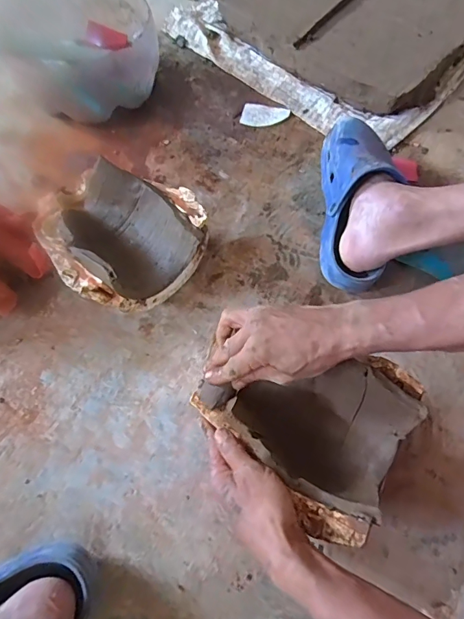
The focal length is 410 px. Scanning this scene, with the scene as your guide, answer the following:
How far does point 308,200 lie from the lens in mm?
644

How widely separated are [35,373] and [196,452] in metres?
0.234

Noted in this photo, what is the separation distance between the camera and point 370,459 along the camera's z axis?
0.448 metres

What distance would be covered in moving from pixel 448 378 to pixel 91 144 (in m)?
0.652

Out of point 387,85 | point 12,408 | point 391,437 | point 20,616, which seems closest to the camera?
point 20,616

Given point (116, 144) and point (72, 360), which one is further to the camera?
point (116, 144)

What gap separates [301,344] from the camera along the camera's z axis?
389mm

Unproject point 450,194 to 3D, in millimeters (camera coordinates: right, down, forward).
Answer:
(252, -133, 467)

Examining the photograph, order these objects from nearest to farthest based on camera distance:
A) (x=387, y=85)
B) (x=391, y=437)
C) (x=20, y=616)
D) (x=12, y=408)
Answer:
(x=20, y=616) → (x=391, y=437) → (x=12, y=408) → (x=387, y=85)

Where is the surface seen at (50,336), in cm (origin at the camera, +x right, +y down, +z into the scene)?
(-24.4, 3.6, 55.7)

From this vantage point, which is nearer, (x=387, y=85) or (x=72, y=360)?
(x=72, y=360)

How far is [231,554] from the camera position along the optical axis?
461mm

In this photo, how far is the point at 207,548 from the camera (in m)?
0.464

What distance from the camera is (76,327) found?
0.562 metres

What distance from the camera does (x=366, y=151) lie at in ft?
1.855

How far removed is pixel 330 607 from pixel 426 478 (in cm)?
23.3

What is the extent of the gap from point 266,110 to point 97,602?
736 mm

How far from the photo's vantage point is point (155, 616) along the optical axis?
43.9 centimetres

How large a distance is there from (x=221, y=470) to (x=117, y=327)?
0.248m

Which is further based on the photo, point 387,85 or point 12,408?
point 387,85

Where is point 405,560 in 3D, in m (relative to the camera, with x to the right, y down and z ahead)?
(0.185, 0.268, 0.450)

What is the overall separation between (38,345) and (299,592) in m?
0.422

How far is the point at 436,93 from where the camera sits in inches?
28.64
